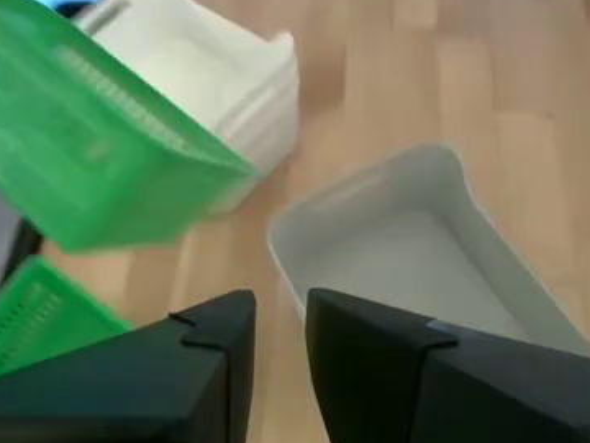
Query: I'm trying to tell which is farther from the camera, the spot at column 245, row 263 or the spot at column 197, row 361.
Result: the spot at column 245, row 263
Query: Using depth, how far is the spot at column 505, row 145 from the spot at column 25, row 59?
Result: approximately 44.7 centimetres
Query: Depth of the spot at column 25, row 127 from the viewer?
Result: approximately 20.6 centimetres
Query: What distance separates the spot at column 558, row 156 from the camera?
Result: approximately 52.0 centimetres
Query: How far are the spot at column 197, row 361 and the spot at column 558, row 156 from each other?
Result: approximately 53.0 centimetres
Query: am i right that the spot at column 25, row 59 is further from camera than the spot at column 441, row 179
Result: no
